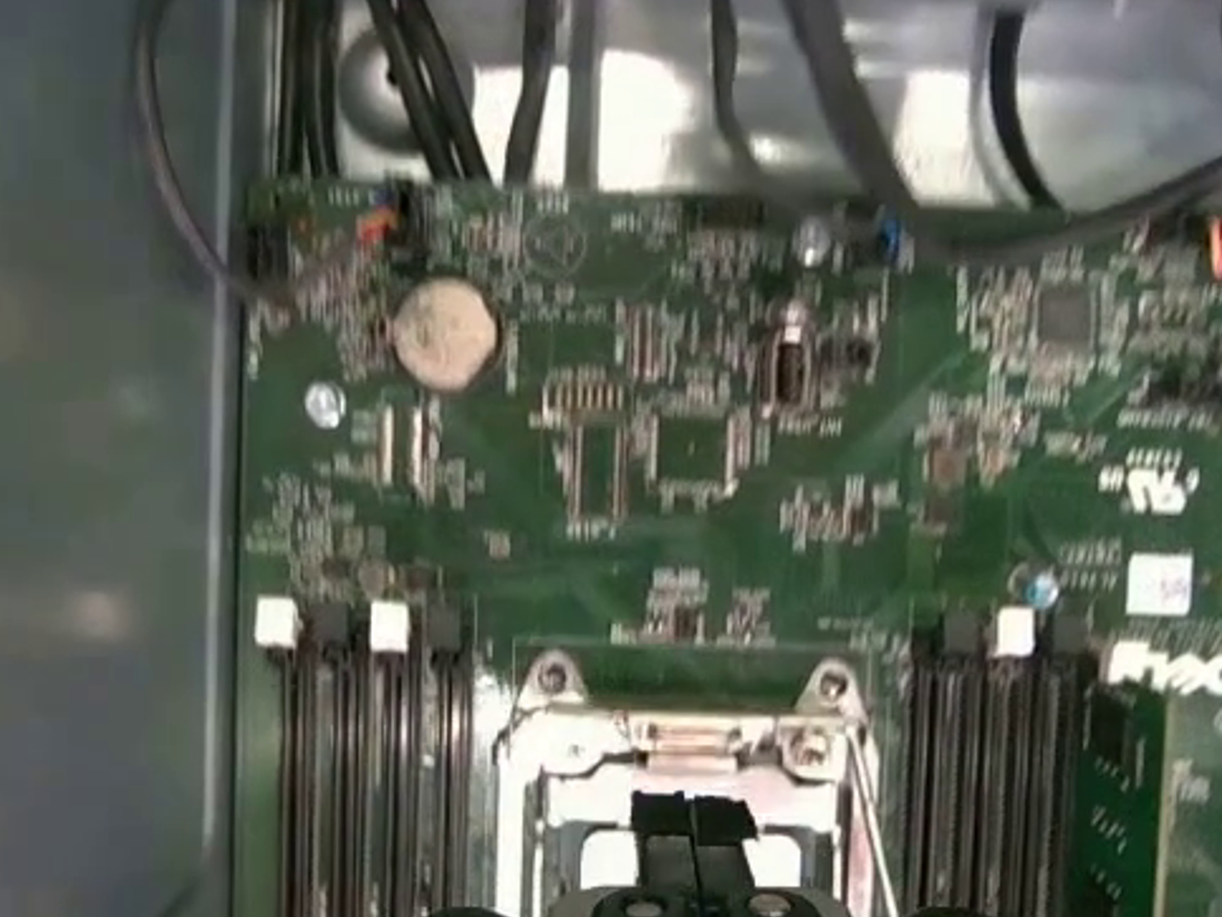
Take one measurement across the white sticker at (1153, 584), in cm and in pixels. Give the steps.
Actual size: about 1.4 cm
Edges: (1127, 584), (1192, 584)
Size in the image = 1192 - 1127 = 65 px
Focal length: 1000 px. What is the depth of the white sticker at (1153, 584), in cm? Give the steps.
Distance = focal length * actual size / size in the image = 1000 * 1.4 / 65 = 21.5 cm
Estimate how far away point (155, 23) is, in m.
0.156
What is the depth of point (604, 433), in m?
0.201
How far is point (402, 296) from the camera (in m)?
0.196
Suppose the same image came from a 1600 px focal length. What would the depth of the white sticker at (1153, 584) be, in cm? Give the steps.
Distance = focal length * actual size / size in the image = 1600 * 1.4 / 65 = 34.5 cm
